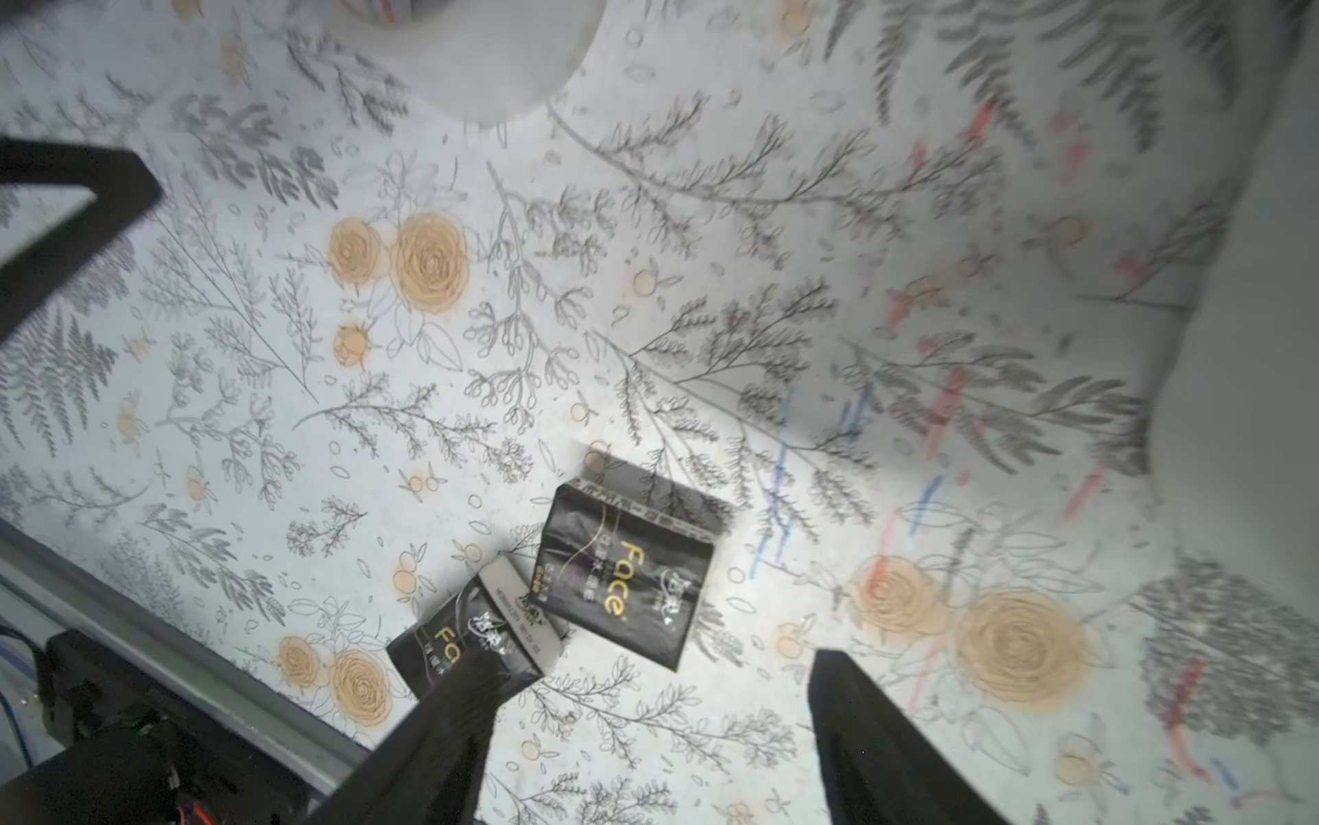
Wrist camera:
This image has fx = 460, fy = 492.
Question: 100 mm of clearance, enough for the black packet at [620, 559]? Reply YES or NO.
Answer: YES

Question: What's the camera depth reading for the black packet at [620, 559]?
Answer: 166 mm

